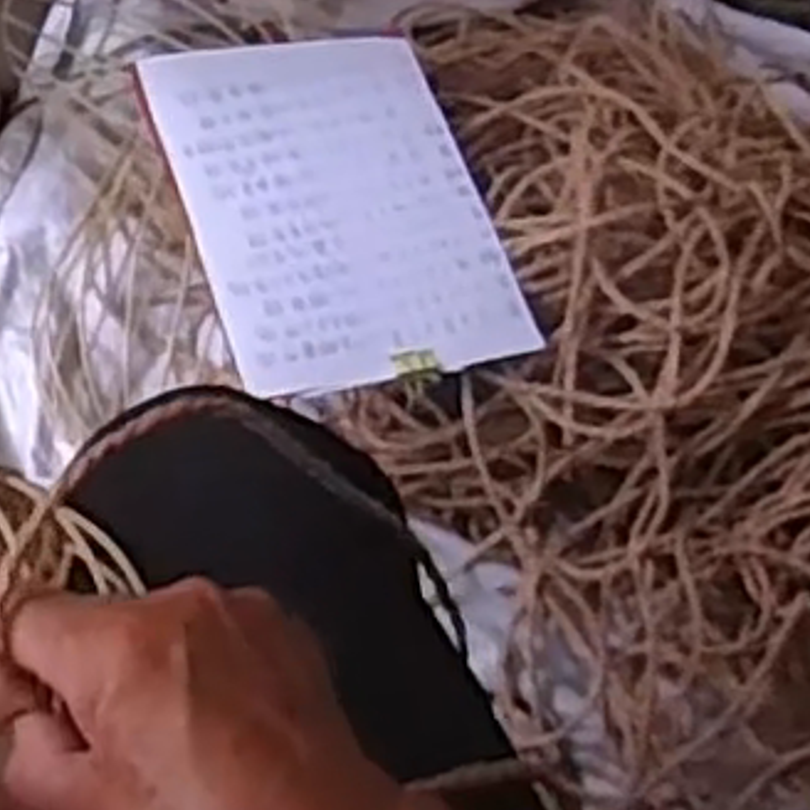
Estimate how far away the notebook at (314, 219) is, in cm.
98.6
